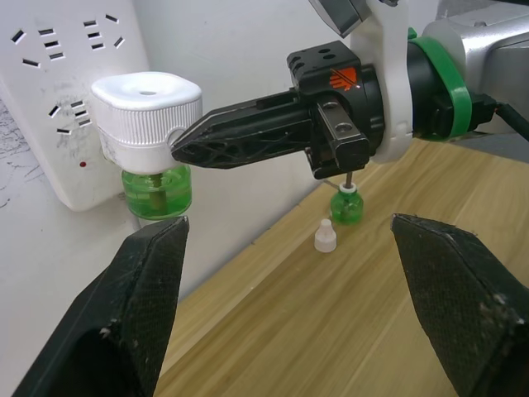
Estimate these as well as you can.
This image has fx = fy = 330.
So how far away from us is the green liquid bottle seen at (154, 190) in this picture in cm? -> About 20.6 cm from the camera.
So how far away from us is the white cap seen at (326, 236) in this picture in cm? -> About 41.8 cm from the camera.
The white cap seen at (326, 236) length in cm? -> close to 4.4 cm
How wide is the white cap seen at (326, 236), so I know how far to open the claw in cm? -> Around 2.7 cm across.
